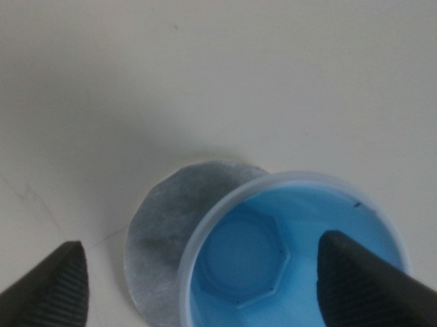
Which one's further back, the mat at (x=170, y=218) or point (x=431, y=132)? point (x=431, y=132)
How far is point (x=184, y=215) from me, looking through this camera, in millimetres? 190 millimetres
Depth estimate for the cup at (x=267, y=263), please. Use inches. 7.8 inches
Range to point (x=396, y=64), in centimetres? 22.0 centimetres
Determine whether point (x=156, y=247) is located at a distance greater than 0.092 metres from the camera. yes
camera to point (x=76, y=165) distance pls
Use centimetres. 18.7 centimetres
